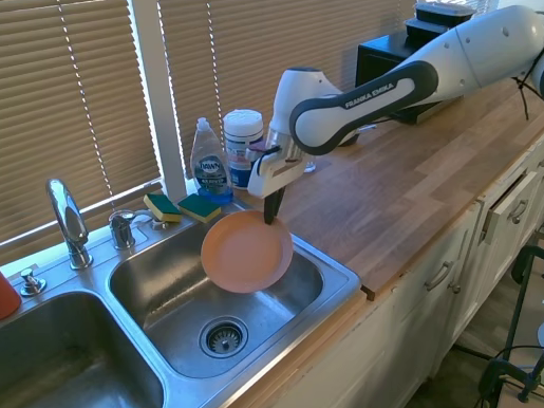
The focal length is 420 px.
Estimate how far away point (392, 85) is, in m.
0.678
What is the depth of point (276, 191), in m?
0.910
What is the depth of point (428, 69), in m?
0.667
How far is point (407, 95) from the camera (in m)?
0.674
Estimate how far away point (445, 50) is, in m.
0.675
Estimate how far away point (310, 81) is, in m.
0.812
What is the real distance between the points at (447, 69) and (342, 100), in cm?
17.0
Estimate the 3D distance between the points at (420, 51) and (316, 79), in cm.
20.2
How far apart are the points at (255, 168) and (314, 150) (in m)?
0.146
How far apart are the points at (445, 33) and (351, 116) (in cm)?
20.5
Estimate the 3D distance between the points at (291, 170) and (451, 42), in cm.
40.9
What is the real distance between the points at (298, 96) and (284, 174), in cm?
17.6
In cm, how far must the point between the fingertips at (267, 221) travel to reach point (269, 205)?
5.0
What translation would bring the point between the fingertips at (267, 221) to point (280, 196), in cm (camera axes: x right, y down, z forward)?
2.9, -5.9, -1.9
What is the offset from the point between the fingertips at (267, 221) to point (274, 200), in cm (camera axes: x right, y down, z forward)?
1.5, -5.2, -4.2
